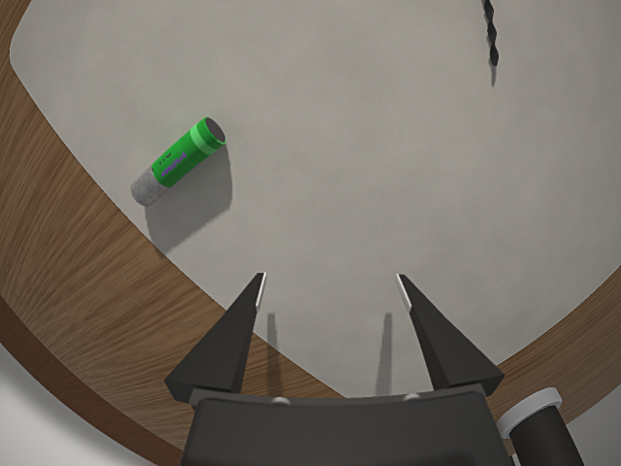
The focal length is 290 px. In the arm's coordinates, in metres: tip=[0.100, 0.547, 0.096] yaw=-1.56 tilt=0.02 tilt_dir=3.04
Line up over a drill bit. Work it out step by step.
Drill bit: at (491, 32)
Going straight down, the gripper lands at: (330, 262)
Gap right in the image ≈ 0.069 m
Gap up in the image ≈ 0.119 m
Image right, in the arm's axes = (cos(yaw), sin(yaw)) = (cos(-1.56), sin(-1.56)) = (0.011, -1.000)
Image up, in the arm's axes = (-sin(yaw), cos(yaw)) = (1.000, 0.011)
Move = gap right × image right + gap up × image up = 0.069 × (0.011, -1.000) + 0.119 × (1.000, 0.011) = (0.120, -0.068) m
New position = tip + move = (0.100, 0.547) + (0.120, -0.068) = (0.220, 0.479) m
Length of the move = √(0.120² + (-0.068)²) = 0.138 m
Lined up before moving (within 0.02 m)? 0.138 ≥ 0.02, so no
